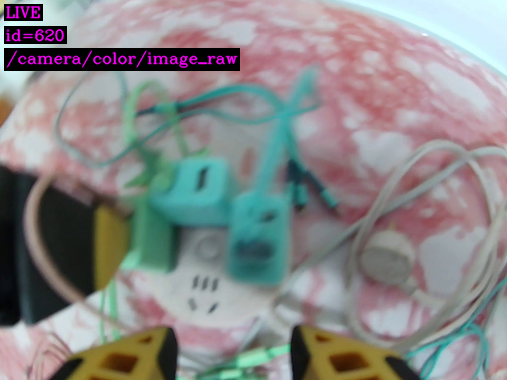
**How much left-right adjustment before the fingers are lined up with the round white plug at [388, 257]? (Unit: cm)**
That's 9cm to the right.

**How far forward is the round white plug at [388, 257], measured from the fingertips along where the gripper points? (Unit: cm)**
Approximately 6cm.

